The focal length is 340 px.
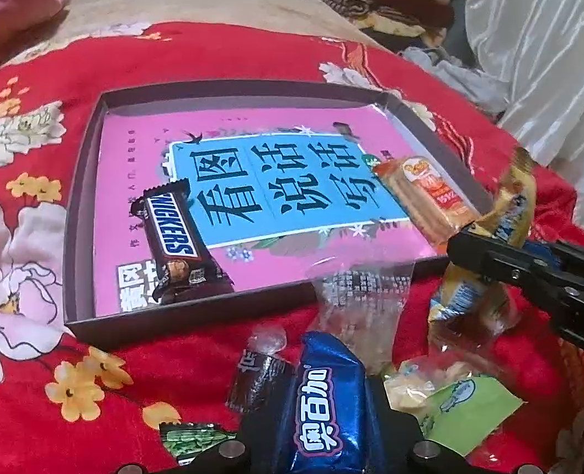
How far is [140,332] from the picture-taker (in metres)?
0.14

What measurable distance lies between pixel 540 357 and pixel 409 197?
15.8cm

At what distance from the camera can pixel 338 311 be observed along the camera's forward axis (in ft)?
0.45

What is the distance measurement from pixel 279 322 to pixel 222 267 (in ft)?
0.16

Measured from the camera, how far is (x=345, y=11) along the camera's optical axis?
132.6 centimetres

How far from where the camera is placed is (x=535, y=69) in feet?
3.67

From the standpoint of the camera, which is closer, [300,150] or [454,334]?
[454,334]

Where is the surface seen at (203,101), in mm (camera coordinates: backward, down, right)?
(-296, -128, -84)

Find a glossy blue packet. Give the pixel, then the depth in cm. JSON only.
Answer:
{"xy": [324, 415], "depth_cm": 9.3}

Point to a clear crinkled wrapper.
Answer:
(361, 299)

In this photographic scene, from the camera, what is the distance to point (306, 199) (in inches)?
9.42

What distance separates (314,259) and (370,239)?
46 millimetres

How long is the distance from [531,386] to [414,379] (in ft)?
0.35

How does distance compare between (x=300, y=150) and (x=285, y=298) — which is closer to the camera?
(x=285, y=298)

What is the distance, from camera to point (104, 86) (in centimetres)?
31.3

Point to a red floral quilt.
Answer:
[37, 415]

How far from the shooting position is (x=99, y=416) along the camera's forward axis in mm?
116

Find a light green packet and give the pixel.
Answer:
(466, 399)

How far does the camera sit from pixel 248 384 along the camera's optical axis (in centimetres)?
13.2

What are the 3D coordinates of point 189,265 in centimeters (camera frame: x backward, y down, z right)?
(-16.5, 1.3, -5.2)

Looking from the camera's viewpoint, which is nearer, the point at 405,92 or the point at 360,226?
the point at 360,226

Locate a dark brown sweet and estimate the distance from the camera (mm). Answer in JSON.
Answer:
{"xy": [258, 377], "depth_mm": 133}
